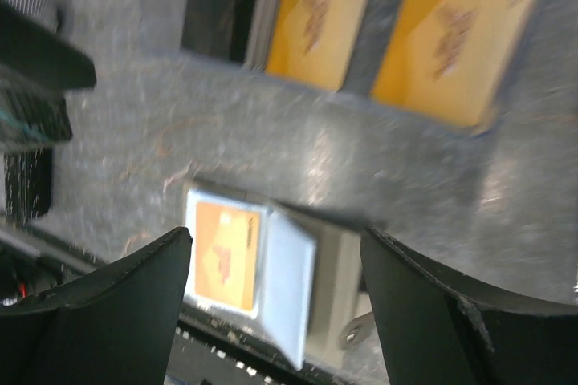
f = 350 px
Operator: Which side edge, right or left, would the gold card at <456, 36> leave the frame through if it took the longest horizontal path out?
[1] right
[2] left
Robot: [2] left
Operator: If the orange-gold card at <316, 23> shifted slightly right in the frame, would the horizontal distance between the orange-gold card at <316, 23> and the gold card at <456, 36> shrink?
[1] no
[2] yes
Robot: [2] yes
